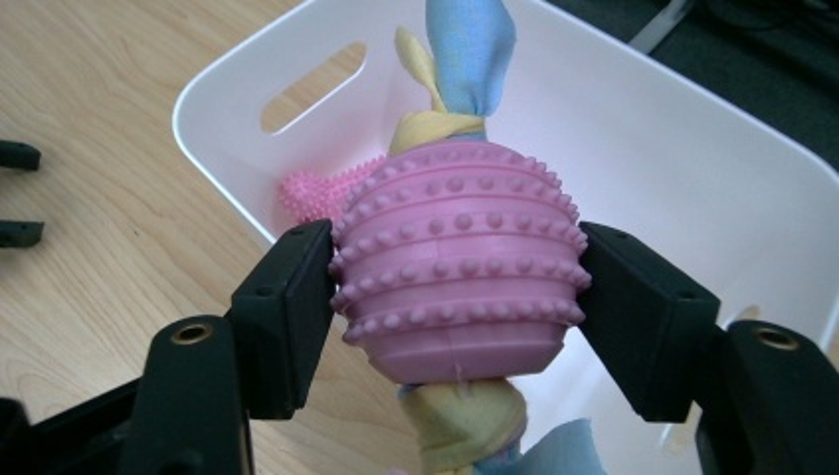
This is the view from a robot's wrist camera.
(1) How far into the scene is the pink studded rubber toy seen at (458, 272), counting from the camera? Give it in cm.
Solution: 7.4 cm
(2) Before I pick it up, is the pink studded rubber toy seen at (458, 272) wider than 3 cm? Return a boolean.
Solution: True
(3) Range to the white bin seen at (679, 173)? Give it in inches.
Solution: 9.1 in
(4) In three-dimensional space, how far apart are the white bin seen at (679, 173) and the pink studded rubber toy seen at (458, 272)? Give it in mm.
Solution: 209 mm
